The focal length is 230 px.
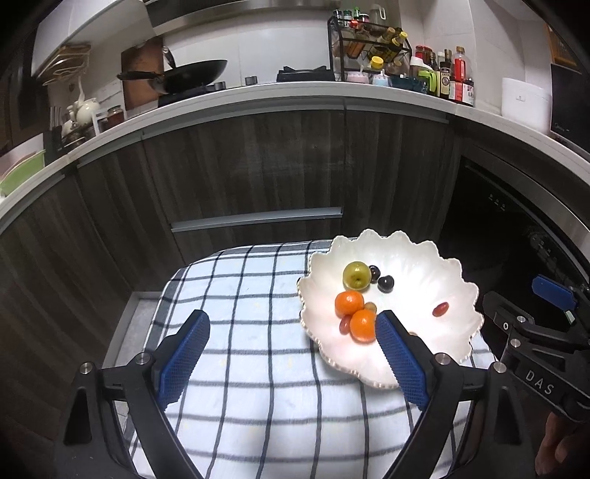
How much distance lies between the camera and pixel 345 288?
0.378 meters

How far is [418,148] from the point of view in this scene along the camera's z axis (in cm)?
57.1

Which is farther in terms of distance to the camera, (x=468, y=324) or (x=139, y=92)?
(x=139, y=92)

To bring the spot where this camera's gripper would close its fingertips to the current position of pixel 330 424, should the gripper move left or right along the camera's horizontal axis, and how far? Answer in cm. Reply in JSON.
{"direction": "right", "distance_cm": 4.8}

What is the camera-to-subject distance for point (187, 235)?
0.738m

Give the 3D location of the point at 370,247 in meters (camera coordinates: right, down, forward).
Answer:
(0.143, -0.009, 0.401)

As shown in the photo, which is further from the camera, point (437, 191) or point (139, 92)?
point (139, 92)

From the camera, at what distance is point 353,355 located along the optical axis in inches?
11.11

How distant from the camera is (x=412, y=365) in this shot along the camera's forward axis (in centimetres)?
6.9

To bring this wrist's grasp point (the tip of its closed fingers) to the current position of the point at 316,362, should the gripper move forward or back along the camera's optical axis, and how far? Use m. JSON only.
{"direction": "forward", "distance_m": 0.158}

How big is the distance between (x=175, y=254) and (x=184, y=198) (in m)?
0.252

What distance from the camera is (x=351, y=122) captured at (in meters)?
0.528

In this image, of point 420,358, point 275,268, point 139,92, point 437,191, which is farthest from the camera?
point 139,92

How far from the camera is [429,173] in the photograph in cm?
62.5

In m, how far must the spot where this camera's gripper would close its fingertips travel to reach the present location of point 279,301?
0.251

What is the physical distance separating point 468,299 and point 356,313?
0.189 metres

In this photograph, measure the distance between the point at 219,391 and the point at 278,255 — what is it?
0.285 meters

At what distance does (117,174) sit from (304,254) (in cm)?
66.7

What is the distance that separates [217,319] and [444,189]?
806 mm

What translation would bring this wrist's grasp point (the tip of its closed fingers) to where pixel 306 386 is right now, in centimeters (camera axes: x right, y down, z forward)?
(1.9, 14.3, 13.1)

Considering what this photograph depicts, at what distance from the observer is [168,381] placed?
0.063m

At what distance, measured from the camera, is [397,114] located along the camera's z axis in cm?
50.9

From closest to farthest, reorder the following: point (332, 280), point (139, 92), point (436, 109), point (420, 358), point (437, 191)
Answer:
point (420, 358) < point (332, 280) < point (436, 109) < point (437, 191) < point (139, 92)

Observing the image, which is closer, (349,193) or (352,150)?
(352,150)

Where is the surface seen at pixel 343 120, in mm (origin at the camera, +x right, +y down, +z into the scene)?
(137, -354, 528)

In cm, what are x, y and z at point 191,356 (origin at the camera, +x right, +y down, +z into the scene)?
(-4.3, 4.5, 8.3)

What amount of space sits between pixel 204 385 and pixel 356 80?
0.972m
